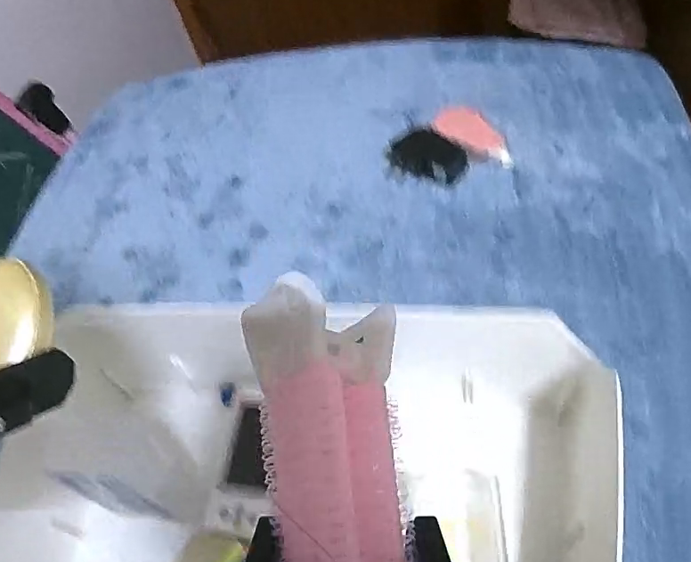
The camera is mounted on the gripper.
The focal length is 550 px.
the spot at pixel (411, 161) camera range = 0.40 metres
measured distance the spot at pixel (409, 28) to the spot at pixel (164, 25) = 0.65 metres
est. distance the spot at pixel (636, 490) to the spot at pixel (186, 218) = 0.38 metres
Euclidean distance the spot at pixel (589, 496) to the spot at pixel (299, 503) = 0.16 metres
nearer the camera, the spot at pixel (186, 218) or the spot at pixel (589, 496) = the spot at pixel (589, 496)
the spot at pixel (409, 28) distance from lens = 1.36 metres
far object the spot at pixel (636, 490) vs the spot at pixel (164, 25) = the spot at pixel (164, 25)
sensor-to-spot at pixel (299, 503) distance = 0.10 metres
